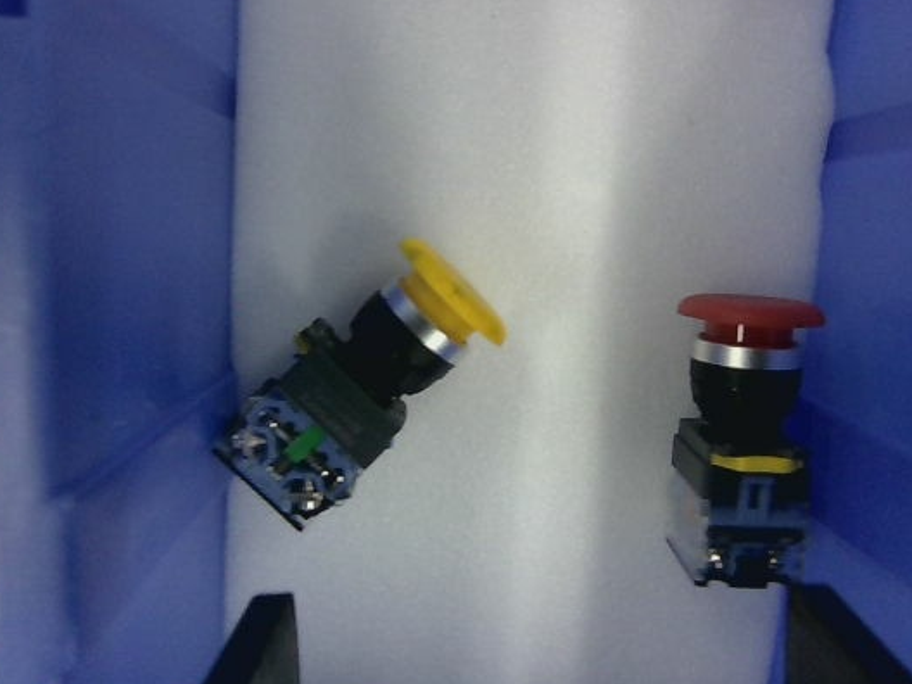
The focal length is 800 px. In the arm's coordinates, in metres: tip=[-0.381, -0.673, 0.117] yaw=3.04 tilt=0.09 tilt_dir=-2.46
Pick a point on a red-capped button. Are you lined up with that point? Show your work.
Red-capped button: at (736, 320)
Where the gripper would land: (498, 490)
Error right in the image ≈ 0.062 m
Error up in the image ≈ 0.054 m
Image right, in the arm's axes = (cos(yaw), sin(yaw)) = (cos(3.04), sin(3.04)) = (-0.995, 0.101)
Image up, in the arm's axes = (-sin(yaw), cos(yaw)) = (-0.101, -0.995)
Move = error right * image right + error up * image up = 0.062 * (-0.995, 0.101) + 0.054 * (-0.101, -0.995) = (-0.067, -0.047) m
Goal = tip + move = (-0.381, -0.673) + (-0.067, -0.047) = (-0.448, -0.720) m
Length of the move = sqrt((-0.067)^2 + (-0.047)^2) = 0.082 m
Lined up (within 0.02 m)? 0.082 >= 0.02, so no
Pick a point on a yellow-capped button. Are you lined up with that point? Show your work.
Yellow-capped button: at (441, 291)
Where the gripper would land: (498, 490)
Error right in the image ≈ -0.016 m
Error up in the image ≈ 0.063 m
Image right, in the arm's axes = (cos(yaw), sin(yaw)) = (cos(3.04), sin(3.04)) = (-0.995, 0.101)
Image up, in the arm's axes = (-sin(yaw), cos(yaw)) = (-0.101, -0.995)
Move = error right * image right + error up * image up = -0.016 * (-0.995, 0.101) + 0.063 * (-0.101, -0.995) = (0.010, -0.064) m
Goal = tip + move = (-0.381, -0.673) + (0.010, -0.064) = (-0.371, -0.737) m
Length of the move = sqrt(0.010^2 + (-0.064)^2) = 0.065 m
Lined up (within 0.02 m)? 0.065 >= 0.02, so no
